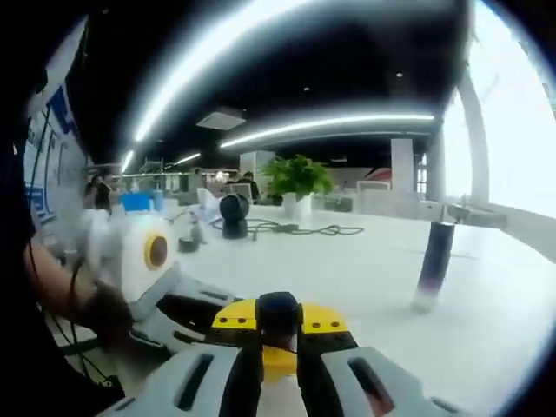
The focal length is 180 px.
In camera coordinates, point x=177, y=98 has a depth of 93 in.
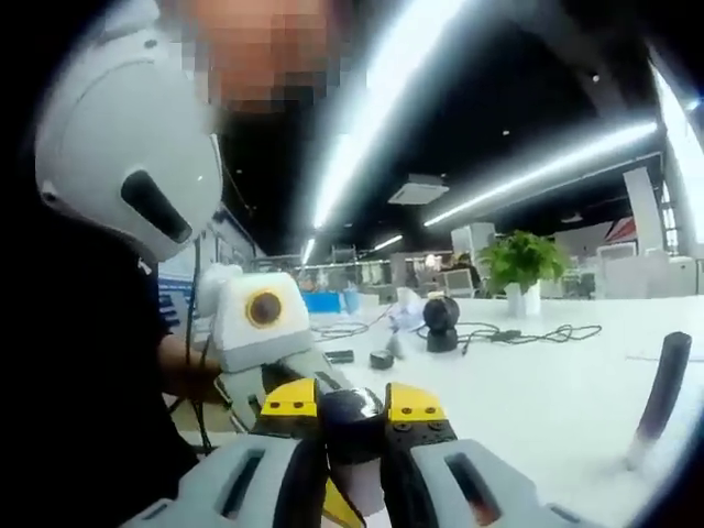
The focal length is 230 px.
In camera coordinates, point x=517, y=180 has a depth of 119 in.
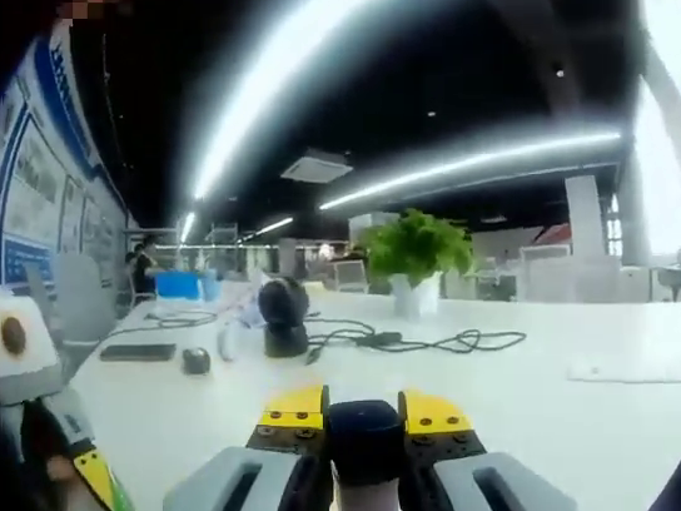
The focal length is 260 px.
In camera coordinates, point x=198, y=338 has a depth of 21 in.
